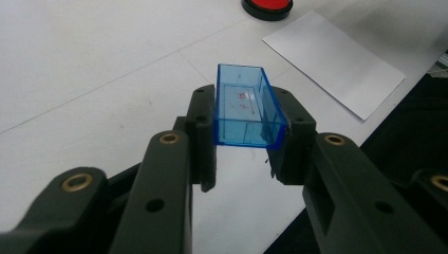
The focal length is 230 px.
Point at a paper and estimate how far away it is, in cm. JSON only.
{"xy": [359, 79], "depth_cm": 26.5}
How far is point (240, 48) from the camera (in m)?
0.268
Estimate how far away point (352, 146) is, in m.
0.077
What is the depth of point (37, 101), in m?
0.200
